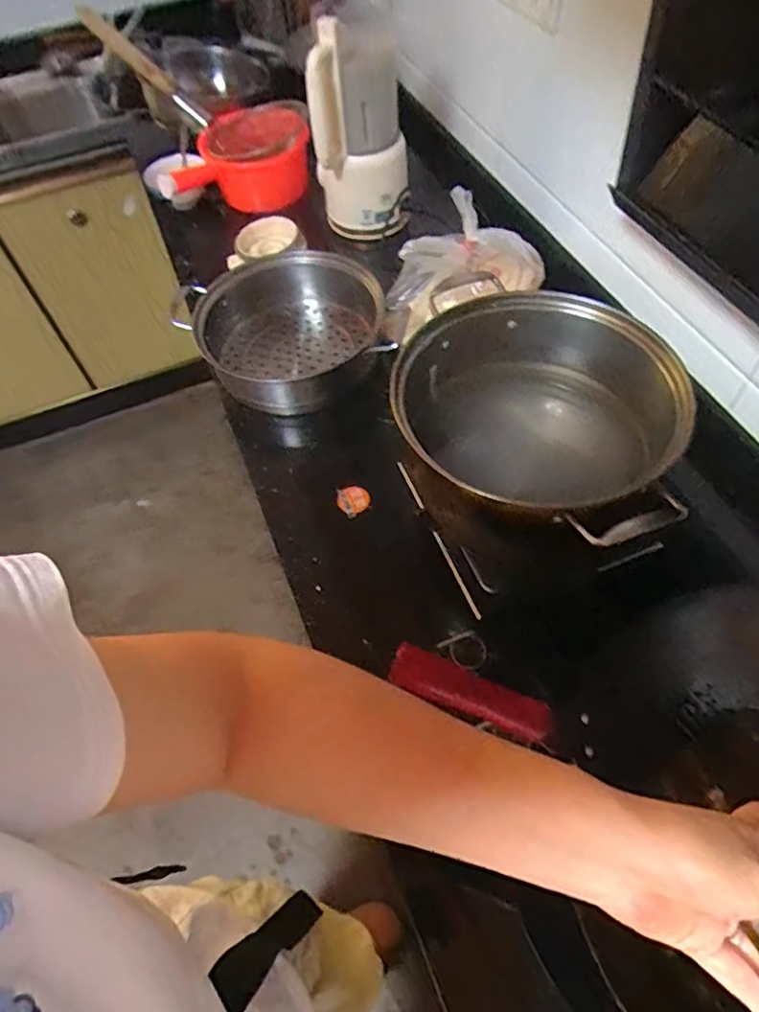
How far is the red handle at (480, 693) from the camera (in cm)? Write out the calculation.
Edge pixels: (393, 660), (551, 731)
Physical span ≈ 13.5 cm
Span in the image = √((551 − 393)² + (731 − 660)²) = 173 px
Focal length ≈ 610 px
Depth = focal length × physical span ÷ span in the image = 610 × 13.5 ÷ 173 = 47.6 cm
